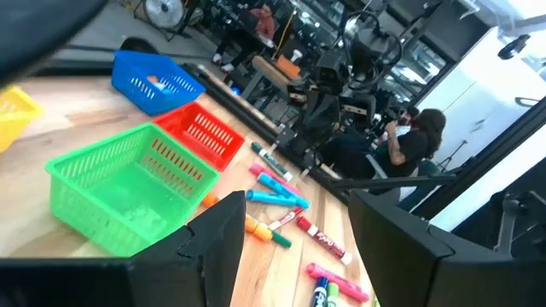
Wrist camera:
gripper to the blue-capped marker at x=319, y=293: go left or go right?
Right.
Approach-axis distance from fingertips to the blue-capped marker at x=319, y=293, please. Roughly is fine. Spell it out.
Seven inches.
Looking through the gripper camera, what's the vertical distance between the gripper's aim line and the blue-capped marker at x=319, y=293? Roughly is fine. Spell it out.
Down by ten inches.
